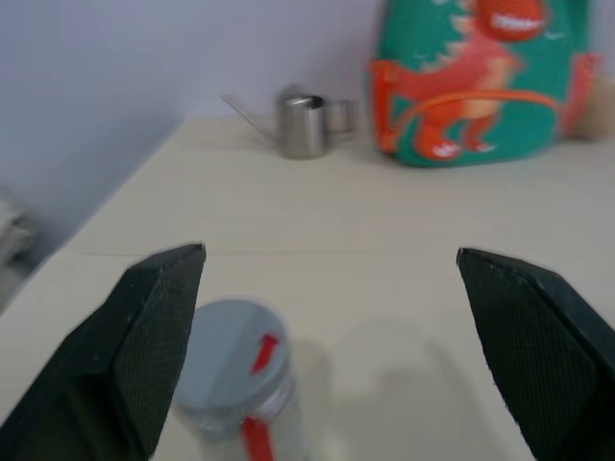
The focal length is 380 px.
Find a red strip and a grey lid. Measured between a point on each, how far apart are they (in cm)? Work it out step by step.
Red strip: at (255, 431), depth ≈ 13.9 cm
Grey lid: at (221, 384), depth ≈ 12.8 cm
Offset in the image plane ≈ 2.4 cm
Depth offset = 13.9 - 12.8 = 1.1 cm
Total distance = √(offset in the image plane² + depth offset²) = √(2.4² + 1.1²) = 2.6 cm
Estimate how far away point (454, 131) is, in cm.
43.3
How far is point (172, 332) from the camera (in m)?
0.079
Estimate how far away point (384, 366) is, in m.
0.244
